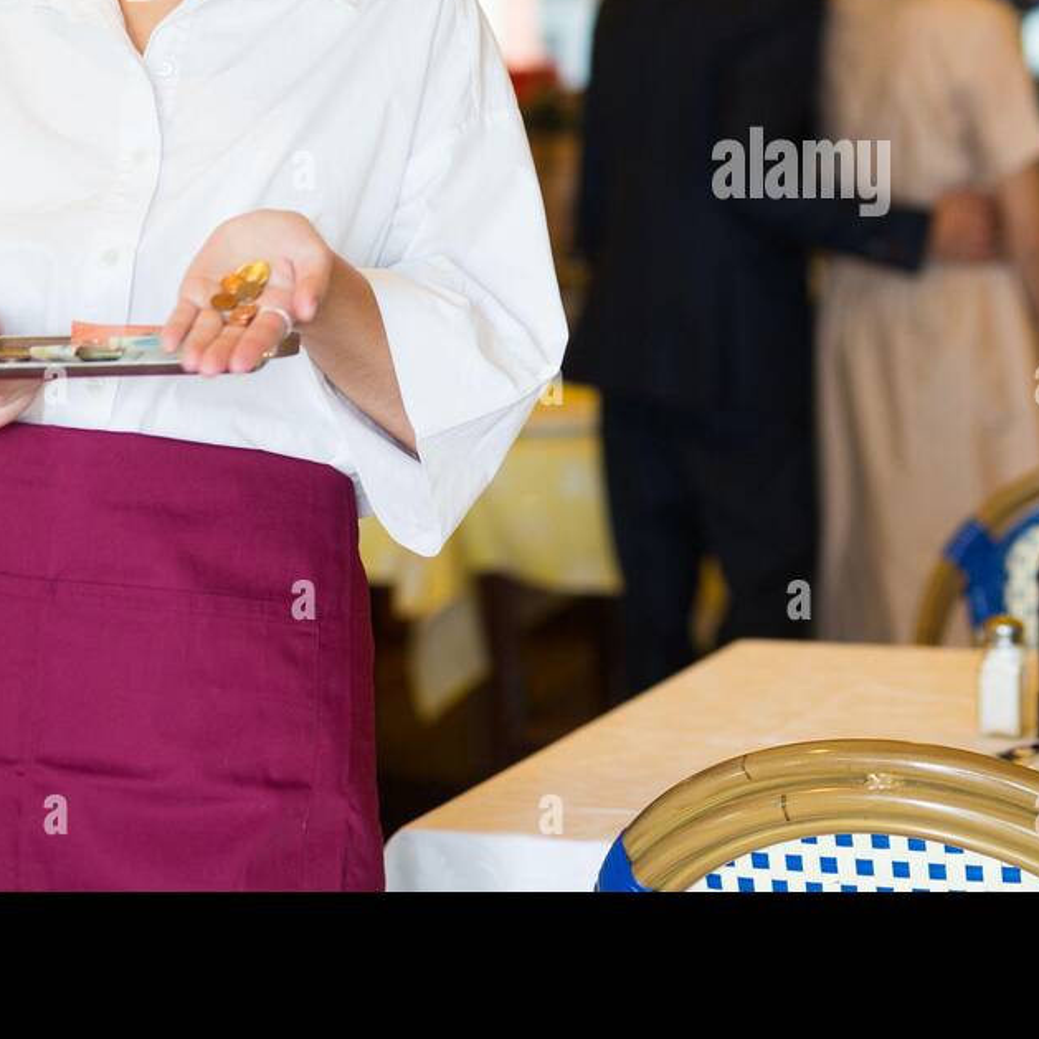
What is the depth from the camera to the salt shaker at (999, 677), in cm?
218.5
